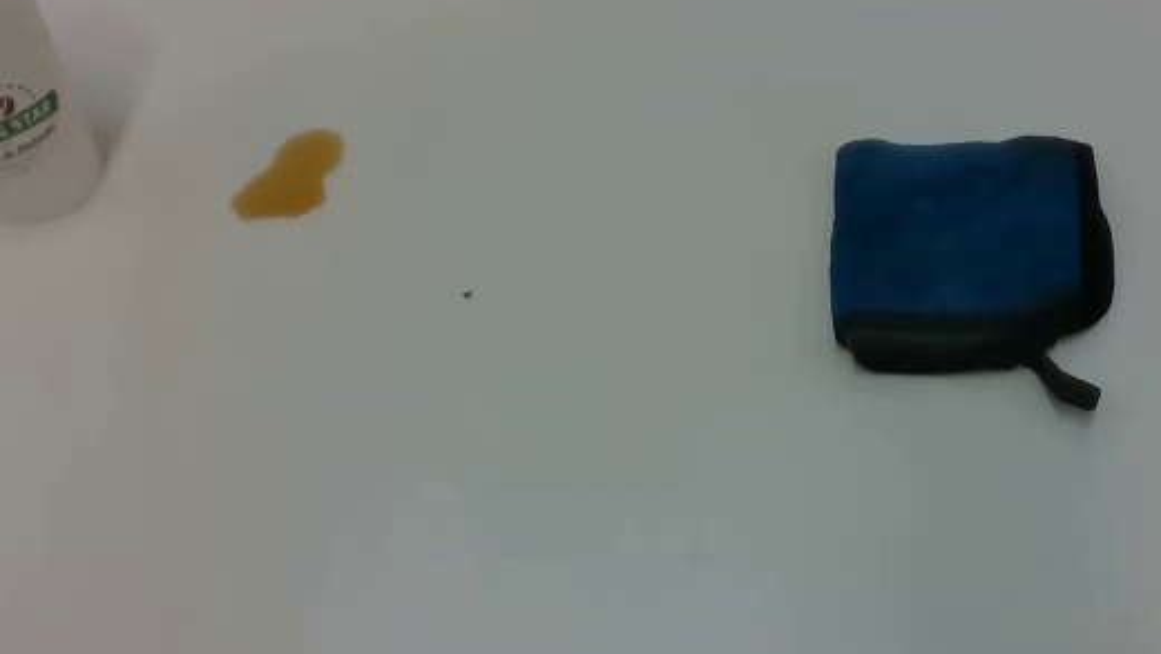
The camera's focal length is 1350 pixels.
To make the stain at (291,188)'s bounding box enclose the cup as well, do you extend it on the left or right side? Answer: left
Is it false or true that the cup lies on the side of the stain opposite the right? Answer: true
